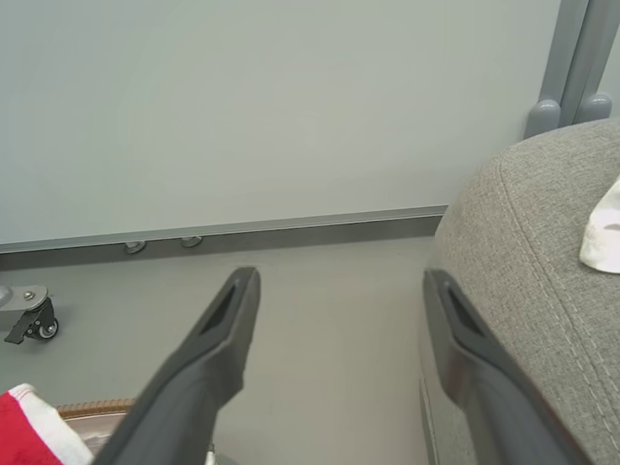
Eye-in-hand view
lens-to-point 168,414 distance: 0.068 m.
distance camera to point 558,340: 0.179 m.
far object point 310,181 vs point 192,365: Point 310,181.
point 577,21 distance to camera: 0.457 m.
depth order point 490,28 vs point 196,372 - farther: Point 490,28.
